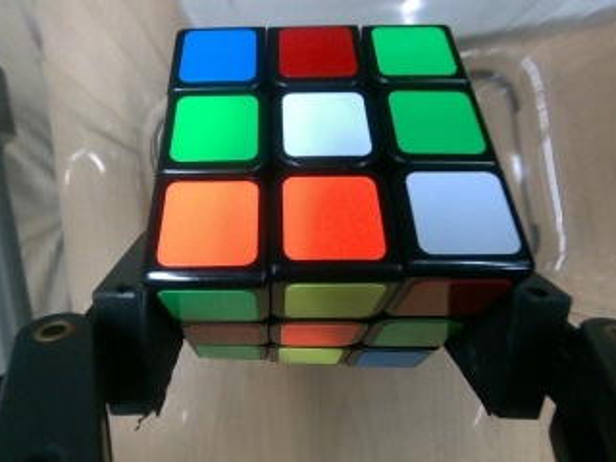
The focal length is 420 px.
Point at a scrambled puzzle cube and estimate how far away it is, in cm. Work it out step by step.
Location: (332, 181)
Endpoints: (154, 196), (509, 196)
Size in pixels = 509 − 154 = 355 px
True size ≈ 6.2 cm
Distance = focal length × true size ÷ size in pixels = 420 × 6.2 ÷ 355 = 7.3 cm
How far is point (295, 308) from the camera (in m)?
0.076
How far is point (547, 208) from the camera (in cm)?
21.2
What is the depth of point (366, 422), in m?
0.212
